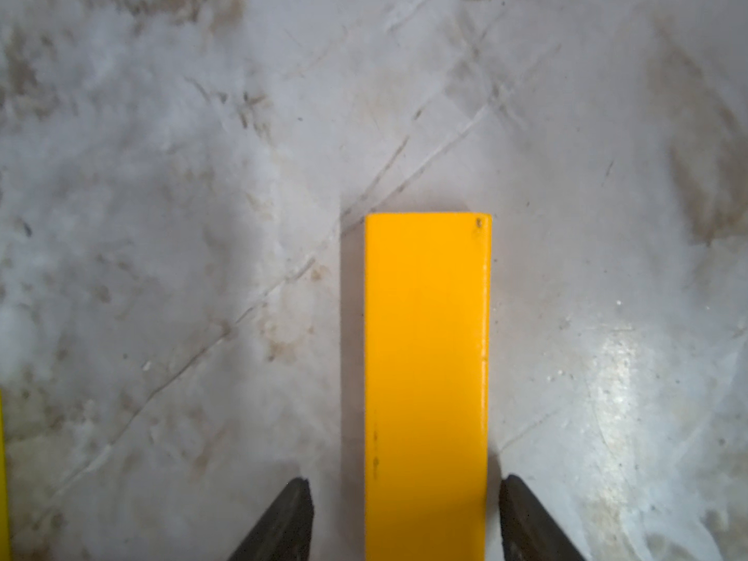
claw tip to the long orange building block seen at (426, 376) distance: 36 millimetres
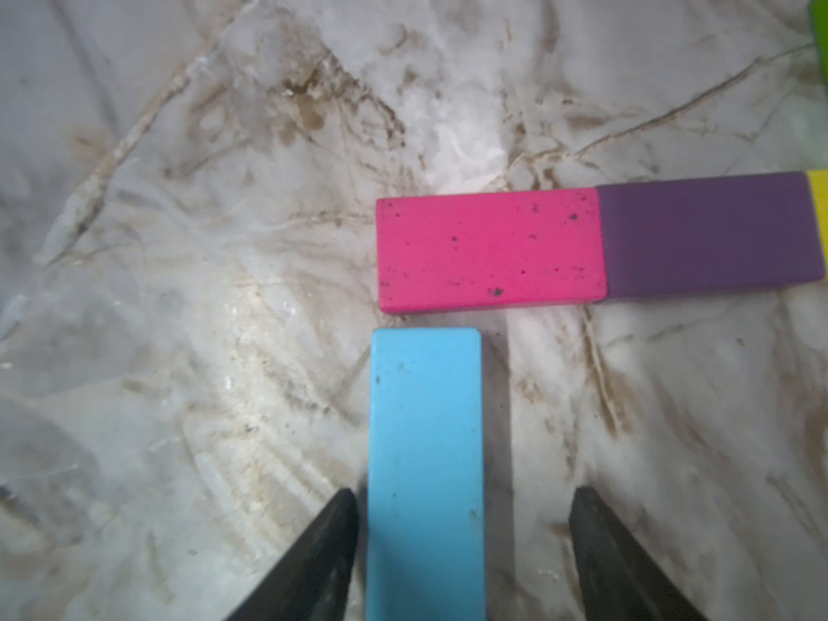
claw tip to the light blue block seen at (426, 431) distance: 25 millimetres
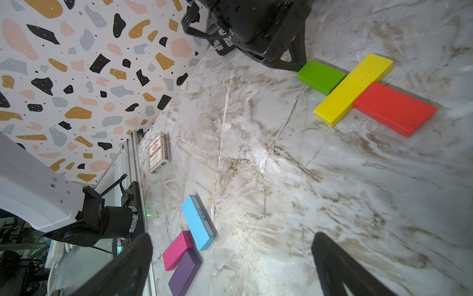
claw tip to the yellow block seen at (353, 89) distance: 213 millimetres
